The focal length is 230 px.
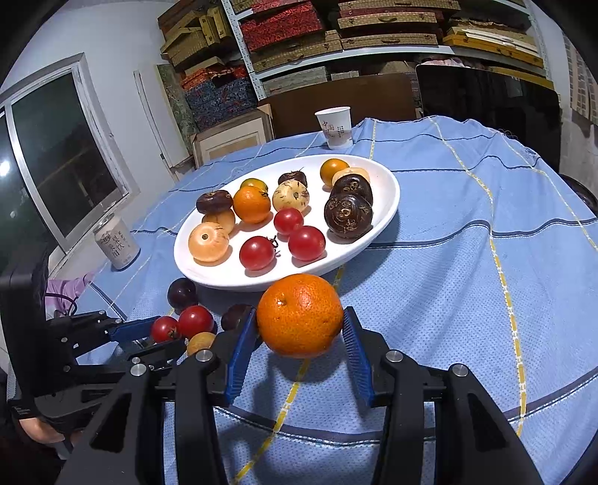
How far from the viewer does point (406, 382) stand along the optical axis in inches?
2.40

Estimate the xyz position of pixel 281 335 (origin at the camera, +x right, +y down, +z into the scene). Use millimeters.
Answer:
(-9, 39, 105)

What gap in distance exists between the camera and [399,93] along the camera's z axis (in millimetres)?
918

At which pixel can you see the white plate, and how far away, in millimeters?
(232, 283), 157 millimeters

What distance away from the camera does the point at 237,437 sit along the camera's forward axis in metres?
0.11

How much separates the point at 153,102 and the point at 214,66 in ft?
1.76

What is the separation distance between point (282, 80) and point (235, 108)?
40.0 centimetres

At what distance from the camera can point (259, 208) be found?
0.25 metres

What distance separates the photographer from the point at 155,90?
1.04 m

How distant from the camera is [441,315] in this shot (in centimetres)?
12.9

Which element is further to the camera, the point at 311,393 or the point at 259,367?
the point at 259,367

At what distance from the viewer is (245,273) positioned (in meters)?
0.21

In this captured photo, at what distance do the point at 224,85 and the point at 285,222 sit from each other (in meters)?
1.58

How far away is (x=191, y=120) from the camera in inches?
55.09

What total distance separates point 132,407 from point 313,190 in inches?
11.77

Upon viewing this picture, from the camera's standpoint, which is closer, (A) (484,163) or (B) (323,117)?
(A) (484,163)

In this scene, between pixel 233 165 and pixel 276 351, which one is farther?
pixel 233 165

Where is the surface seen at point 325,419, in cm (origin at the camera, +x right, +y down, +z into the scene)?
(1.4, 9.5, 10.6)
